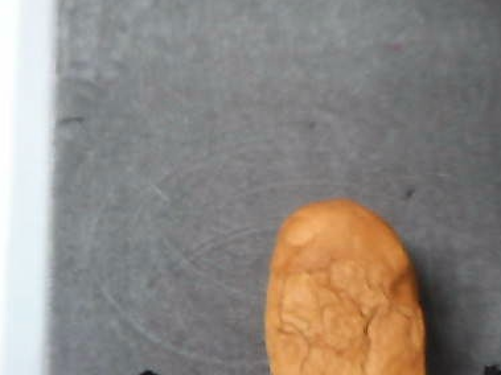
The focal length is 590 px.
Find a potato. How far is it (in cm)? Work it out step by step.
Position in the image: (343, 310)
Edges: (269, 354), (424, 344)
Apparent size = √((424 − 269)² + (354 − 344)²) = 155 px
Actual size ≈ 4.7 cm
Depth = focal length × actual size / apparent size = 590 × 4.7 / 155 = 17.9 cm
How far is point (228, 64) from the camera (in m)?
0.262
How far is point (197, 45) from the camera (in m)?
0.265
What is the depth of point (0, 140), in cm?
25.4
